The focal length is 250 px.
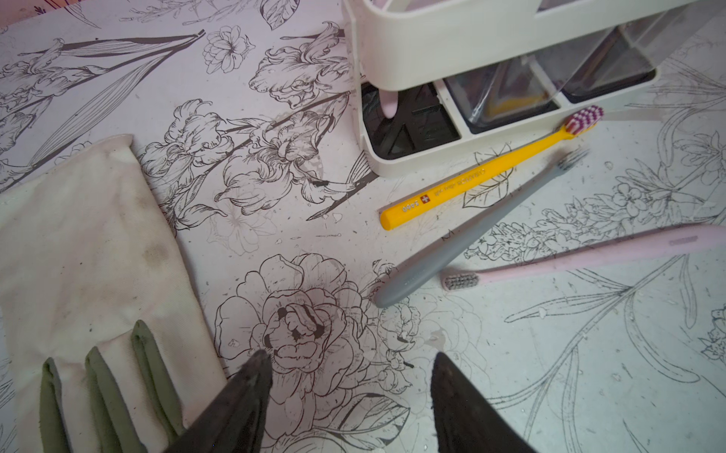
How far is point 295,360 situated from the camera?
16.6 centimetres

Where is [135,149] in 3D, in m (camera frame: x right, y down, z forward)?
(-0.198, -0.063, 0.235)

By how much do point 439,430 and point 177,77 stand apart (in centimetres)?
34.1

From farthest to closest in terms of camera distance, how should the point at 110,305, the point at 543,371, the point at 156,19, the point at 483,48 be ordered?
the point at 156,19
the point at 110,305
the point at 543,371
the point at 483,48

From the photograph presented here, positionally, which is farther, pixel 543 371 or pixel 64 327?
pixel 64 327

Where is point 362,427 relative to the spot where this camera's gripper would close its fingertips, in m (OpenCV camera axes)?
(0.007, 0.065, 0.056)

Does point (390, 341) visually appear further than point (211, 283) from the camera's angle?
No

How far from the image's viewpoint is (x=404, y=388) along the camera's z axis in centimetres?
15.6

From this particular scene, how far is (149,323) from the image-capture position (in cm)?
16.7

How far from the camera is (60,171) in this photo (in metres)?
0.220

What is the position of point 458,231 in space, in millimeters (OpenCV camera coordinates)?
(79, 7, 186)

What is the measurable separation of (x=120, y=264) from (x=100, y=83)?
0.212m

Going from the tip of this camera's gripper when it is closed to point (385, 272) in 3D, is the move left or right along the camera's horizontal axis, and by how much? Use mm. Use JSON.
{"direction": "right", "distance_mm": 24}

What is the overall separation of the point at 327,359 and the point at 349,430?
3.9cm

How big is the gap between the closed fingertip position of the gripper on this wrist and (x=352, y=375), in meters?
0.077

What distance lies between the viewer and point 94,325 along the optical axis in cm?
16.9

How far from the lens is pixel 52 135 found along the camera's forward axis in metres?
0.250

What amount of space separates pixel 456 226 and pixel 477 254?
23 millimetres

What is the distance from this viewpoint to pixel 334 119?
22.6 centimetres

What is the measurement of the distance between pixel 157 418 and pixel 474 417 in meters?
0.180

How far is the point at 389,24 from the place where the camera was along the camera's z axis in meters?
0.107

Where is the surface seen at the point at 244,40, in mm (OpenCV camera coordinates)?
(-113, -181, 271)

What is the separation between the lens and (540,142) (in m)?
0.196

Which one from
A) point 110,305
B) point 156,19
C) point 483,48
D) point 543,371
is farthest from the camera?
point 156,19

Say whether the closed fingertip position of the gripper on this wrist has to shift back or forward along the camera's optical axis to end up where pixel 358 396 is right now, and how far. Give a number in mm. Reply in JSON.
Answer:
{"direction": "forward", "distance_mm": 61}

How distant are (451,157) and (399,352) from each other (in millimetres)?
141

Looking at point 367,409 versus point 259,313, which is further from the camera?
point 259,313
